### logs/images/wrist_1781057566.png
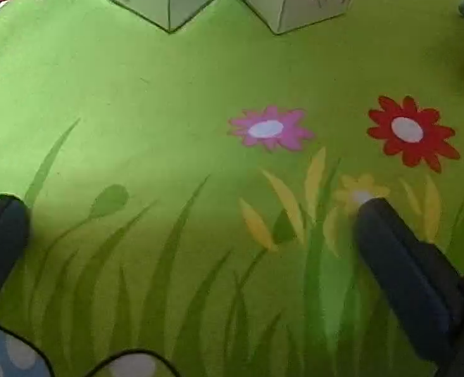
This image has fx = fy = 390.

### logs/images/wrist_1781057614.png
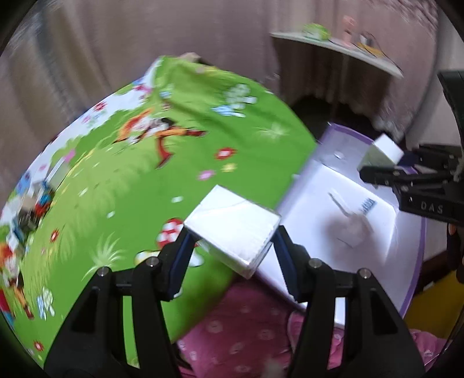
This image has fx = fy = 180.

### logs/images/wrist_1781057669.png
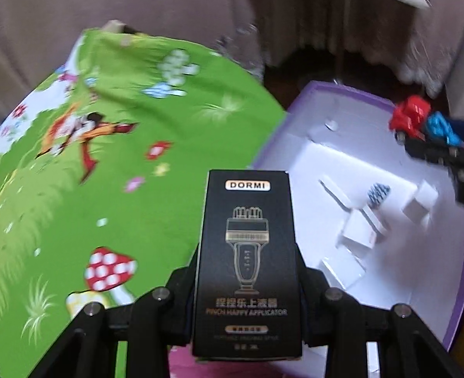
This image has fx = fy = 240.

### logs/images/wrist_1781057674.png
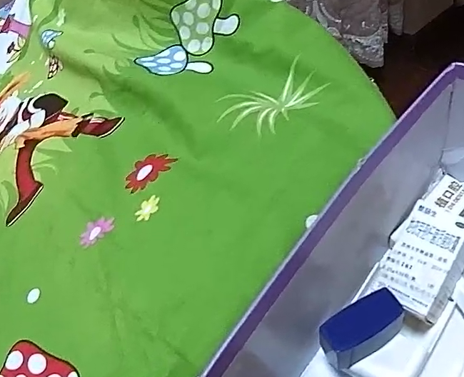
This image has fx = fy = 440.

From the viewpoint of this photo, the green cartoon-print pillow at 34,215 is 29.6cm away.
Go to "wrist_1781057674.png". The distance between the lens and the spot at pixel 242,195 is 24.7cm.
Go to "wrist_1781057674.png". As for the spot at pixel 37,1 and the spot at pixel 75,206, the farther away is the spot at pixel 37,1.
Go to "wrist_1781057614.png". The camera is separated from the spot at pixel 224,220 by 9.6cm.
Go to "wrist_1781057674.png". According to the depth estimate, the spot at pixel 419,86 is 117.6cm from the camera.
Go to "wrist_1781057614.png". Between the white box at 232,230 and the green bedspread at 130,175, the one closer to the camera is the white box.
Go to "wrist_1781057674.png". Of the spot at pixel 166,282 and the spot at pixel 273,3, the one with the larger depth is the spot at pixel 273,3.
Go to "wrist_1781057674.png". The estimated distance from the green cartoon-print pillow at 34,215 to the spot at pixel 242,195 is 15.8cm.
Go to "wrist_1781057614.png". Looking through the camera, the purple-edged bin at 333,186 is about 36.0cm away.
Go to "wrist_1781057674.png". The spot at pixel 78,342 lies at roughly 21.7cm from the camera.
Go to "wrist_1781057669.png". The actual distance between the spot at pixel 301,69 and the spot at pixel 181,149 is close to 137.4cm.
